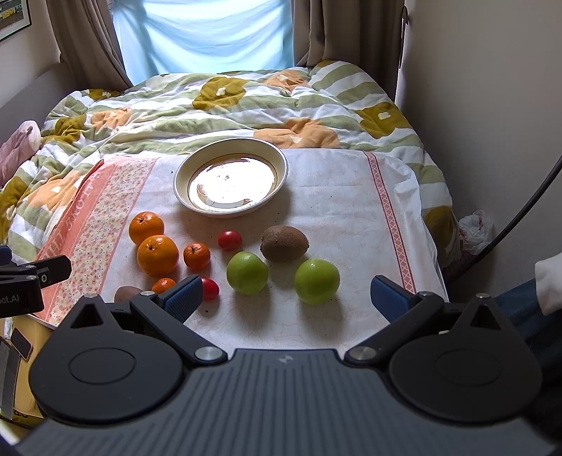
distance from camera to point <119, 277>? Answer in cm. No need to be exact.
34 cm
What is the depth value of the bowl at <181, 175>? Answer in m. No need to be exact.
0.44 m
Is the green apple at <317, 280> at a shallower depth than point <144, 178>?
Yep
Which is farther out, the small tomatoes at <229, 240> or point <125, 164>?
Point <125, 164>
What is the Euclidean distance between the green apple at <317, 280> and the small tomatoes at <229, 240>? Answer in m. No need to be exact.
0.14 m
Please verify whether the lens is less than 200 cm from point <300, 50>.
Yep
